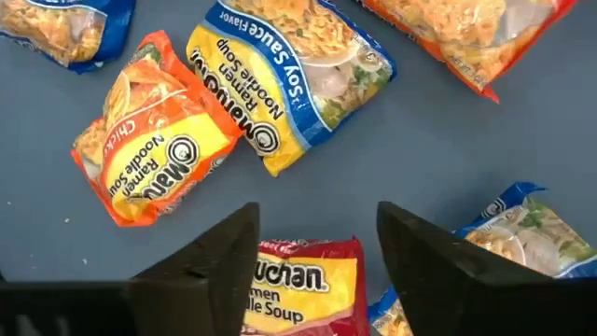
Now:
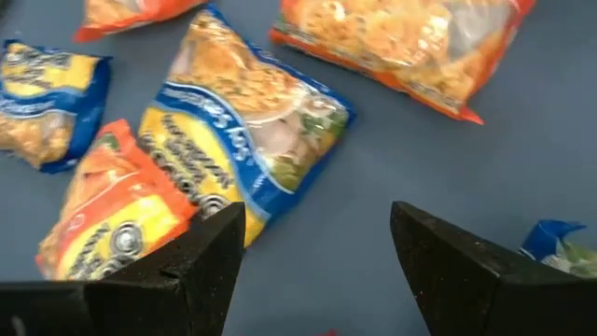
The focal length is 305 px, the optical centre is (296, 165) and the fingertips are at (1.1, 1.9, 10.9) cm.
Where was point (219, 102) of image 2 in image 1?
[278, 39]
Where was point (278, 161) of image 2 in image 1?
[327, 104]
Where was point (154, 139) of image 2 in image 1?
[205, 61]
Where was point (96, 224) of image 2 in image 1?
[149, 133]
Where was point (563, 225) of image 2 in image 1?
[533, 186]
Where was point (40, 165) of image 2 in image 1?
[69, 63]
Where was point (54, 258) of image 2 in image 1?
[98, 156]
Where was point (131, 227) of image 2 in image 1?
[185, 140]
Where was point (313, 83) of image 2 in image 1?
[368, 38]
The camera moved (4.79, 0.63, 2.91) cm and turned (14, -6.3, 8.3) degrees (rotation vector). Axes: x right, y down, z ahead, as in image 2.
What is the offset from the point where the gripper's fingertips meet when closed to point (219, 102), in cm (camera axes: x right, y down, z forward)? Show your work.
In image 1: (278, 39)
Lens distortion: small
Corrected for the turn = (278, 39) rotated by (-14, 6.3, -8.3) degrees = (300, 121)
Parallax in x = 300 − 219 = 81 px
Pixels from centre = 300 − 296 = 4 px
Depth = (focal length × move right − pixels from centre × move ahead) / parallax = (305 × 4.79 − 4 × 2.91) / 81 = (1460.95 − 11.64) / 81 = 1449.31 / 81 = 17.9 cm
Right of the camera = (x − centre x) × depth / focal length = (219 − 296) × 17.9 / 305 = -4.5 cm
Down from the camera = (y − centre y) × depth / focal length = (102 − 165) × 17.9 / 305 = -3.7 cm
From the fingertips = (right, down, depth) − fingertips = (-4.5, -3.7, 17.9) − (1.1, 1.9, 10.9) = (-5.6, -5.6, 7.0) cm
If I closed now, would that point be between the fingertips? no
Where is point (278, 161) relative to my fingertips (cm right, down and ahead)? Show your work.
In image 1: (327, 104)
Lens distortion: small
Corrected for the turn = (327, 104) rotated by (-14, 6.3, -8.3) degrees = (357, 173)
Parallax in x = 357 − 278 = 79 px
Pixels from centre = 357 − 296 = 61 px
Depth = (focal length × move right − pixels from centre × move ahead) / parallax = (305 × 4.79 − 61 × 2.91) / 79 = (1460.95 − 177.51) / 79 = 1283.44 / 79 = 16.2 cm
Right of the camera = (x − centre x) × depth / focal length = (278 − 296) × 16.2 / 305 = -1.0 cm
Down from the camera = (y − centre y) × depth / focal length = (161 − 165) × 16.2 / 305 = -0.2 cm
From the fingertips = (right, down, depth) − fingertips = (-1.0, -0.2, 16.2) − (1.1, 1.9, 10.9) = (-2.1, -2.1, 5.3) cm
If I closed now, would that point be between the fingertips? no
